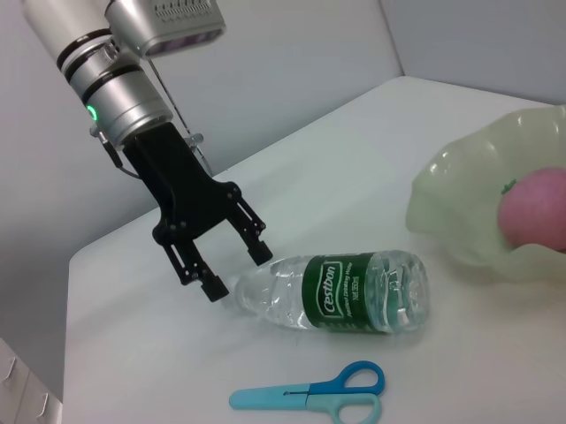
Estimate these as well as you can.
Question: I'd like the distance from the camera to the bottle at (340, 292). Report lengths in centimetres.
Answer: Estimated at 39 cm.

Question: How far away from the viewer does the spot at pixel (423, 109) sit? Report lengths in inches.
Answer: Looks like 29 in.

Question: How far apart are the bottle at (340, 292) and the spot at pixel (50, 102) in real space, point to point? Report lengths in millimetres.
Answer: About 542 mm, straight-line.

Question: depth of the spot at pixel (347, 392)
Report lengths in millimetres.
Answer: Estimated at 372 mm.

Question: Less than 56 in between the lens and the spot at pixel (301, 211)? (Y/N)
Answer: Y.

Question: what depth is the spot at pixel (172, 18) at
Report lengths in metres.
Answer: 0.38 m from the camera.

